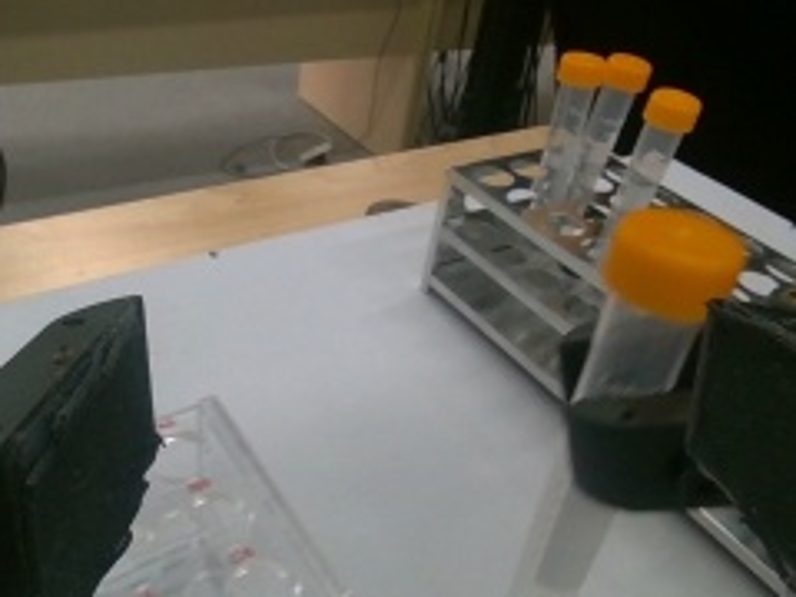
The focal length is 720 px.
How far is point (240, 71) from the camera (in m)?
2.525
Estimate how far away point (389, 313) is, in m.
0.374
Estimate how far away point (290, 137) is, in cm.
215.1
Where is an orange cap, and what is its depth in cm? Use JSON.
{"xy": [678, 253], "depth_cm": 11.5}
